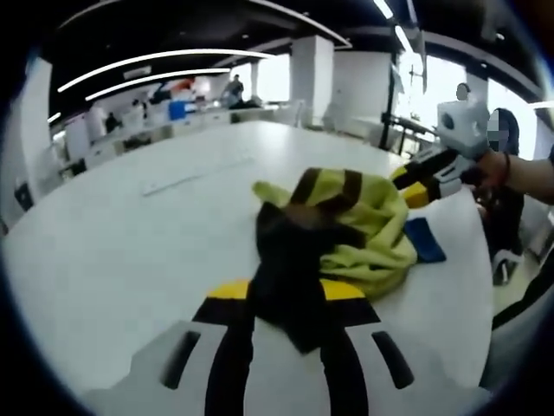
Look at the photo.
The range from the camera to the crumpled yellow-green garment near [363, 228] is 16.4 centimetres.
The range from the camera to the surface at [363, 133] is 409.1 centimetres.
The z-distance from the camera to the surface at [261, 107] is 264.0 centimetres.
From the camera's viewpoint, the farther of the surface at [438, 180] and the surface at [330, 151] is the surface at [330, 151].
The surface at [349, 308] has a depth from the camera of 7.8 centimetres.
